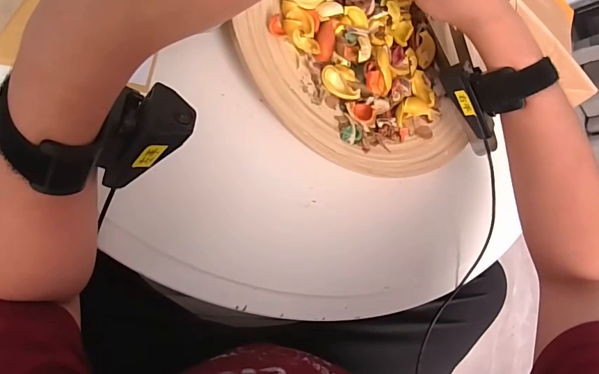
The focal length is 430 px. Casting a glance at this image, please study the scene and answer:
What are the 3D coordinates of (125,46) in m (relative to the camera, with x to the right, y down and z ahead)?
(-0.063, -0.052, 0.141)

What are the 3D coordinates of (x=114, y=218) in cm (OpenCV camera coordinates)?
(-14.5, 2.3, 31.2)

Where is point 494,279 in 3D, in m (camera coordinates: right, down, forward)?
(0.295, 0.137, 0.588)

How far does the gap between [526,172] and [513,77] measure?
0.08 metres

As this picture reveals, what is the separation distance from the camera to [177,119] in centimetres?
21.3

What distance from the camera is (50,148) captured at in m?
0.17

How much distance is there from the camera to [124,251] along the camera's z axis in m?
0.31

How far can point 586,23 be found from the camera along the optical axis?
5.887 feet

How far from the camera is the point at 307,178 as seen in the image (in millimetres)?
386

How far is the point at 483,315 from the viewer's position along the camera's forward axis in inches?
22.80

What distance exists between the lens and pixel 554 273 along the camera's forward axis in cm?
31.7

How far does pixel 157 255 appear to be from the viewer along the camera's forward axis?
12.81 inches

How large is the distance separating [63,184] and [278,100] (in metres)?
0.19

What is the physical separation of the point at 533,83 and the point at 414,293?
0.24 m

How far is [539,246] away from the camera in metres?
0.33
